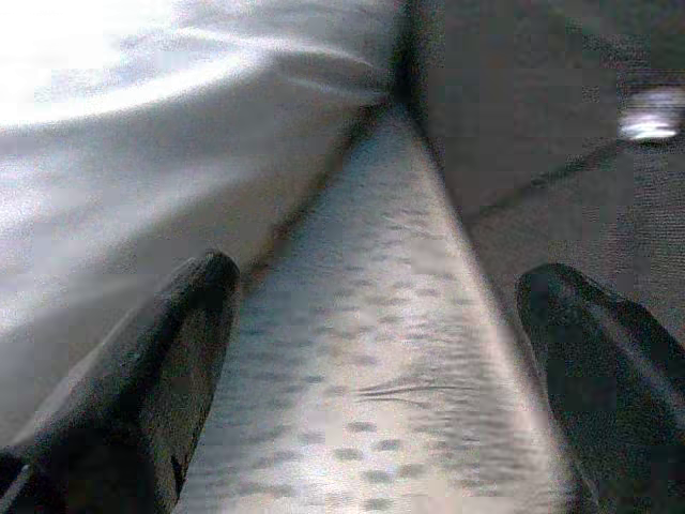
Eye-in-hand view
far object point x=443, y=379 vs point x=345, y=489 - point x=443, y=379
range point x=195, y=311 to point x=224, y=184 - 16.2 centimetres
depth at point x=224, y=184 - 22.7 centimetres
